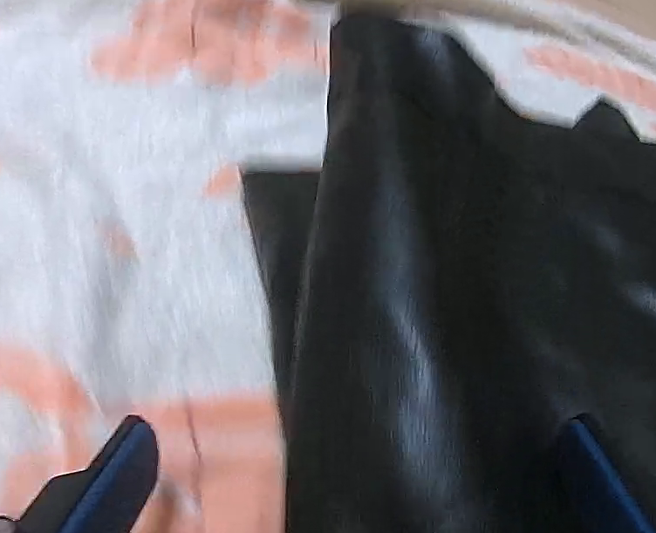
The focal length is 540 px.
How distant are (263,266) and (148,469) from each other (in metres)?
0.086

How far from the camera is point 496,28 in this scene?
1.273ft

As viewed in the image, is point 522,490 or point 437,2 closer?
point 522,490

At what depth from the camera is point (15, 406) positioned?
0.436 ft

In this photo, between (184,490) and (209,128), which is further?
(209,128)

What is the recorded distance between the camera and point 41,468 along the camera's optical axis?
0.124 m

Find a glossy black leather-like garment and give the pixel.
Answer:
(529, 284)

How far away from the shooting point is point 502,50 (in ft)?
1.185

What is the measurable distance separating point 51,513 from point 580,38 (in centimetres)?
50.1

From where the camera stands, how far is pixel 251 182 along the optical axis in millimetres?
204

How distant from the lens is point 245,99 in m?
0.252

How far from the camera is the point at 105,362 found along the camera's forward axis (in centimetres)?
14.9

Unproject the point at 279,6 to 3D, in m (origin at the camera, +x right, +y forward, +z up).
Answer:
(-0.030, 0.290, 0.153)

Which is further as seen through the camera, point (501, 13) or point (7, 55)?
point (501, 13)

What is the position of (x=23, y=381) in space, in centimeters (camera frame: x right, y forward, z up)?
(-9.0, 13.8, -3.3)

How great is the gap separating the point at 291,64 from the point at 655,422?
242 millimetres

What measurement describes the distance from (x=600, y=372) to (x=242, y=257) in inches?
4.92

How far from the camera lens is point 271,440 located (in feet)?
0.482
